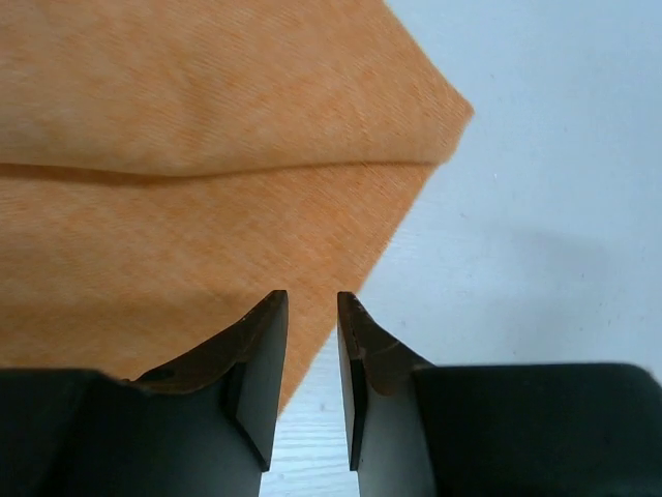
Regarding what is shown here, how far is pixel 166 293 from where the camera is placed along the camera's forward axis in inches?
7.31

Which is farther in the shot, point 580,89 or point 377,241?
point 580,89

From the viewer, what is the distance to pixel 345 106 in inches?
8.18

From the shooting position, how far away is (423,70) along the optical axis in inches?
9.15

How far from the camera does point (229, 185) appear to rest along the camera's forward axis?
195 millimetres

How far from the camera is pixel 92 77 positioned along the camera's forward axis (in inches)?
6.48

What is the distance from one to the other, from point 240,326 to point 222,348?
0.015 metres

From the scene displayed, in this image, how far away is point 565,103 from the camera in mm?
298

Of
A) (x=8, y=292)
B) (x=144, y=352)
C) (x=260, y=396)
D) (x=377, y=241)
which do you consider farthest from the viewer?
(x=377, y=241)

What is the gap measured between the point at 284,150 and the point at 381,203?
0.210 feet

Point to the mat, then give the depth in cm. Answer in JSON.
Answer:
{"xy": [186, 155], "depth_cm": 17.8}

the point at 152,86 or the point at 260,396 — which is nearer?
the point at 260,396

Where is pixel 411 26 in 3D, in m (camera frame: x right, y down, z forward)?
(0.047, -0.137, 0.242)

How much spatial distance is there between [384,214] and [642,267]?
0.257m

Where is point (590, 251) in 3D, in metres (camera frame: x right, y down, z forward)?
(0.197, -0.002, 0.309)

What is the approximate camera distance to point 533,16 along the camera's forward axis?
0.931 ft

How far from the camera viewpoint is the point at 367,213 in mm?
226

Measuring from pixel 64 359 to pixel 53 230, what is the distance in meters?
0.054
